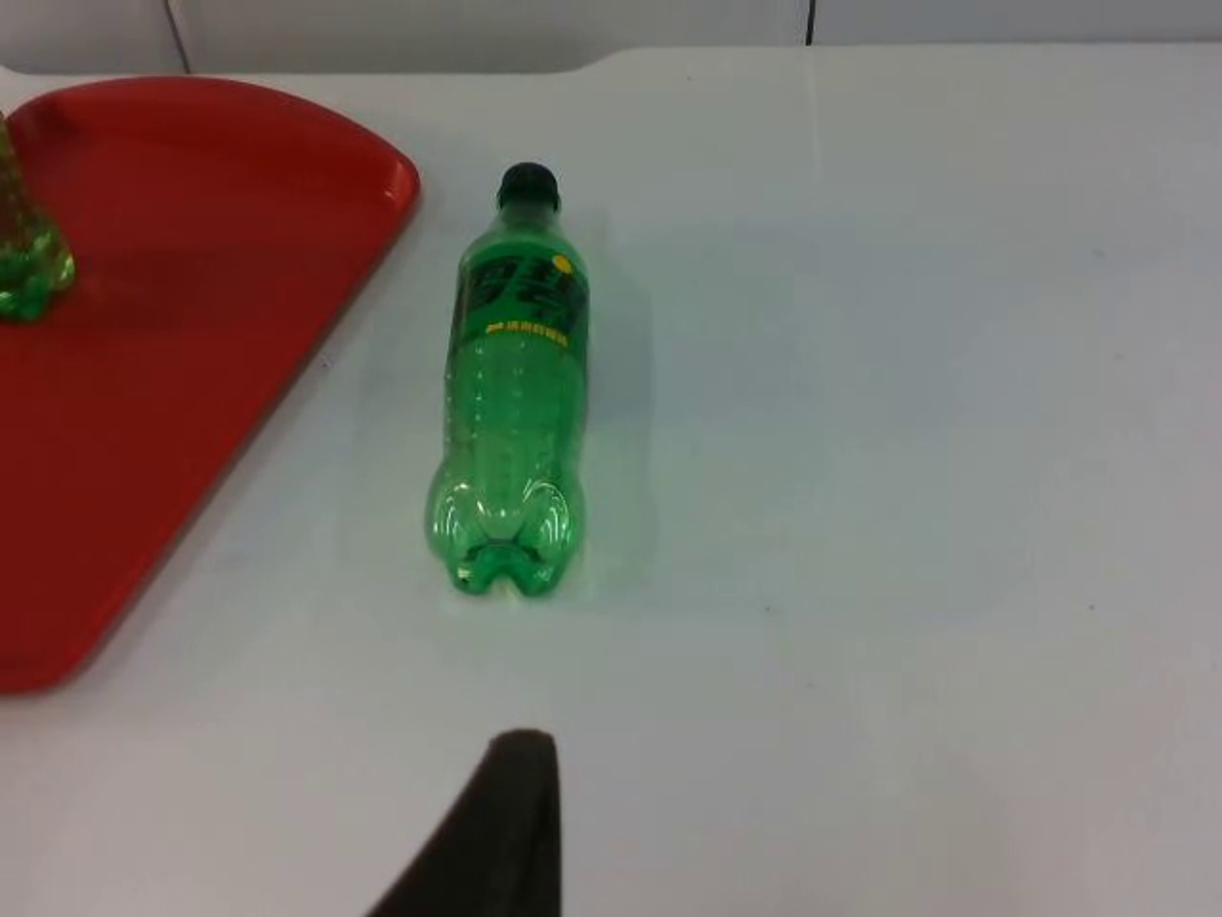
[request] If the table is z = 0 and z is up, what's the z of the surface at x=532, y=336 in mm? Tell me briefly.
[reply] It's 57 mm up.
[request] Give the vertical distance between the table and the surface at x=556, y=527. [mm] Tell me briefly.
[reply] It's 34 mm up.
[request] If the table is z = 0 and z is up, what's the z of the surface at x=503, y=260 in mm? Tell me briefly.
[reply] It's 59 mm up.
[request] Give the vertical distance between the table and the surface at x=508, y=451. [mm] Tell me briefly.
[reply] It's 49 mm up.
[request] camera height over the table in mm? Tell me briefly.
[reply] It's 387 mm up.
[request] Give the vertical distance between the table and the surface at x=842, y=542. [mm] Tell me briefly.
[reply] It's 0 mm up.
